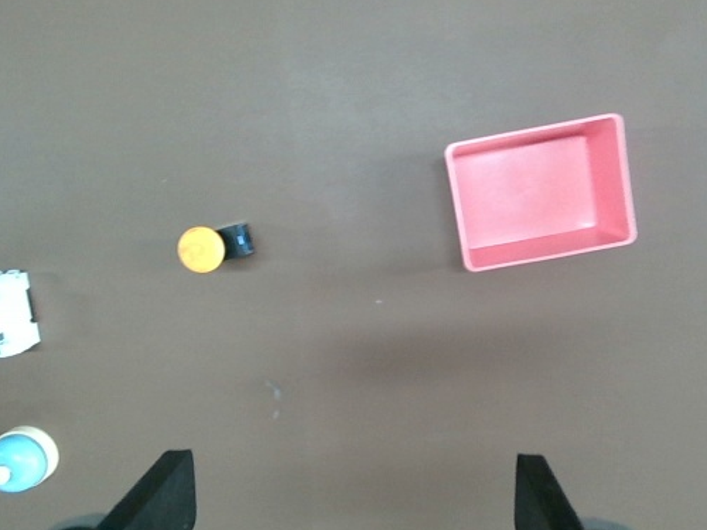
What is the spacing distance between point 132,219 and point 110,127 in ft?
0.29

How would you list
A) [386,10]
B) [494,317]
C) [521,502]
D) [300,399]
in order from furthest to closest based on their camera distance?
1. [300,399]
2. [494,317]
3. [386,10]
4. [521,502]

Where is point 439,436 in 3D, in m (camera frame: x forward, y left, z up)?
(0.555, -0.088, -0.176)

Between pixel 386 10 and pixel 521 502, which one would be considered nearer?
pixel 521 502

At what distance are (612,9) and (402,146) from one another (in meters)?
0.23

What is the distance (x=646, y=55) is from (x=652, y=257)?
0.614 feet

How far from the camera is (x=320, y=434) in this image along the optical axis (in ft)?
1.86

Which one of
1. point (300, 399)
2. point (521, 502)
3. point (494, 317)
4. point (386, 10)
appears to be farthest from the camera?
point (300, 399)

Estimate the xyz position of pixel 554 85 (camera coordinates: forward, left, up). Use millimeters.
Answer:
(490, -185, 165)

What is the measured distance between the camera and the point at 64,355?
584 mm

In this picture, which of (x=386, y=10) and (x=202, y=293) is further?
(x=202, y=293)

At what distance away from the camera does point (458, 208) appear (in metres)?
0.47

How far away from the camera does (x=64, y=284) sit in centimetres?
57.2

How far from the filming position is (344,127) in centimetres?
51.7

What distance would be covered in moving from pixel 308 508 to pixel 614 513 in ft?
1.06

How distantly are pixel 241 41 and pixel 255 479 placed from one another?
0.44 m

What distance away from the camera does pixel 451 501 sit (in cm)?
56.5

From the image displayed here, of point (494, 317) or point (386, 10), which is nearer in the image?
point (386, 10)

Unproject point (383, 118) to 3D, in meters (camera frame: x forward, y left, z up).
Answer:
(0.512, -0.029, 0.137)

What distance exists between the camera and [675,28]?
47.1cm

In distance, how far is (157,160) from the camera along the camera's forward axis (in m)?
0.54

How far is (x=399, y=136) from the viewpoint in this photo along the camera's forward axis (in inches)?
20.20

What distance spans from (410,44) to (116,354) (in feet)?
1.39
